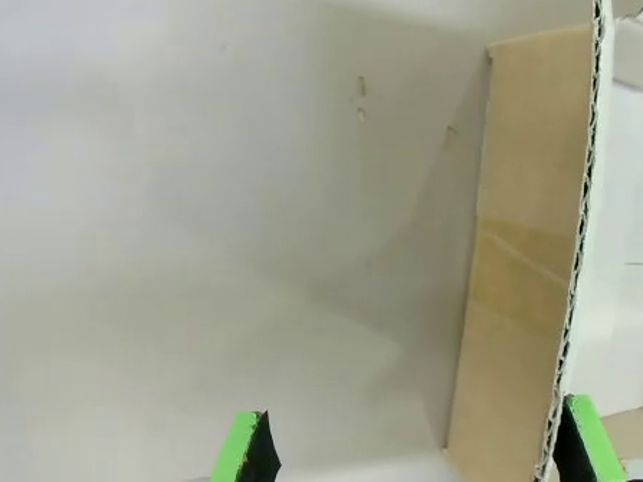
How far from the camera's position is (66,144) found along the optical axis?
22.4cm

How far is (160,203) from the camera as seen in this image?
24.1cm

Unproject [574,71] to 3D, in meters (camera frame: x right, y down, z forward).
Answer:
(0.099, -0.069, 0.183)

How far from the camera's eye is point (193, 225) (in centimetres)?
24.7

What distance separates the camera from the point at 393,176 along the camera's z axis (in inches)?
10.73

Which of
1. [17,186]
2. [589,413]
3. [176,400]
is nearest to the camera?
[589,413]

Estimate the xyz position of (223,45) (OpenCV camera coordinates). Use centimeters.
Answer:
(-4.8, -9.4, 23.7)

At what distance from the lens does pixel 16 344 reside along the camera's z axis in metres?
0.230

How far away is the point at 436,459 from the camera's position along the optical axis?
1.029 ft

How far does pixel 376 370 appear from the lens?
0.947 feet

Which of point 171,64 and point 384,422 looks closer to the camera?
point 171,64

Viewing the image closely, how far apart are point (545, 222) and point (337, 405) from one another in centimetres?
15.6

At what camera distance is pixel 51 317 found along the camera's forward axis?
0.765 ft

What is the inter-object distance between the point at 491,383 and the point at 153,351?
16.9 cm

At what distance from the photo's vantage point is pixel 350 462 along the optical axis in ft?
0.967

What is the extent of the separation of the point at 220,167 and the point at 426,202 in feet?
0.367

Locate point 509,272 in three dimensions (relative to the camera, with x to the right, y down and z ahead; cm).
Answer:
(8.6, 1.4, 22.8)

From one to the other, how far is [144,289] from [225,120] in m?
0.090

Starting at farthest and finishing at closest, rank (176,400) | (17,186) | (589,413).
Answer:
(176,400) > (17,186) > (589,413)

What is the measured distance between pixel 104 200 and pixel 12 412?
0.124 metres

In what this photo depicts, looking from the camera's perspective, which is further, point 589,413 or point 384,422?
point 384,422

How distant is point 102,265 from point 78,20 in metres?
0.118

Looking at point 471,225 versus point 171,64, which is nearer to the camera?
point 171,64
